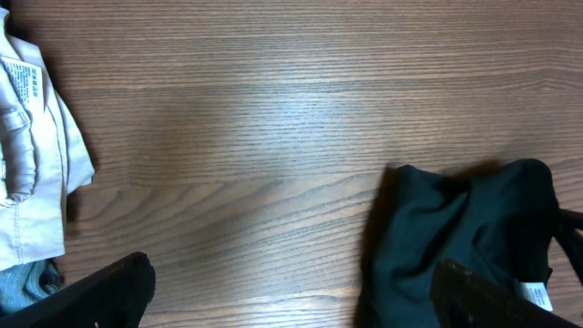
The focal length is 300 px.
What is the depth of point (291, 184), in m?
0.29
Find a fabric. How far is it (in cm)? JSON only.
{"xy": [478, 221], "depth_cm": 28.1}
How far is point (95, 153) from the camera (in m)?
0.26
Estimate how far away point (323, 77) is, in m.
0.29
